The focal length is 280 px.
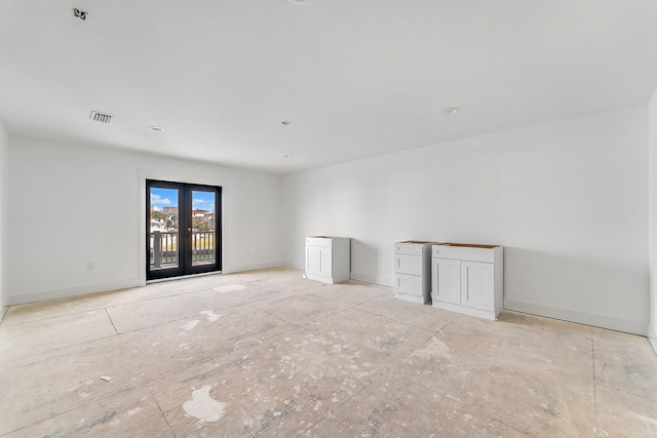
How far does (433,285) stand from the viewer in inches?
159

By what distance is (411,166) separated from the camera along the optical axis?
4906 millimetres

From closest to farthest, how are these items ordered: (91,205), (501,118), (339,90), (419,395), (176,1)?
1. (176,1)
2. (419,395)
3. (339,90)
4. (501,118)
5. (91,205)

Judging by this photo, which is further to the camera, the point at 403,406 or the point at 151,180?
the point at 151,180

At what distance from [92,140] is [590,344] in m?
6.83

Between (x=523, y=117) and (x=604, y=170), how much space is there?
1067 millimetres

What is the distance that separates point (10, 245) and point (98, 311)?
5.66 ft

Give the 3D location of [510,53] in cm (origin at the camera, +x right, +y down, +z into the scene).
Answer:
(139, -126, 215)

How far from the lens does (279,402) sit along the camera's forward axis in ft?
6.34

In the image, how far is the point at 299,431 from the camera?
5.46 feet

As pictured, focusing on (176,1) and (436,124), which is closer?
(176,1)

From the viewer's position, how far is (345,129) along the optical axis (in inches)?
154

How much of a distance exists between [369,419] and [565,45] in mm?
2903

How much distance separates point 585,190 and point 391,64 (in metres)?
2.89

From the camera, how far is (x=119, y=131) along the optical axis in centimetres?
391

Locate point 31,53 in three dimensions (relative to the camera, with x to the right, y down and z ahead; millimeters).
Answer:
(-2203, -1225, 2094)

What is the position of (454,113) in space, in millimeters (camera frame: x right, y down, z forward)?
(1476, -1241, 3314)

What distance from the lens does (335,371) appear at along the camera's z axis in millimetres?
2305

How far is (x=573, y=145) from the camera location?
3.42 m

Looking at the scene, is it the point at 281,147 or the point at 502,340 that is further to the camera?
the point at 281,147

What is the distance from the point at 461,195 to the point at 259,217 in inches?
185

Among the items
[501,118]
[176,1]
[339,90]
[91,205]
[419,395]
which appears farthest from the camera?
[91,205]

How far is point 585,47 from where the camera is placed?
2.05m
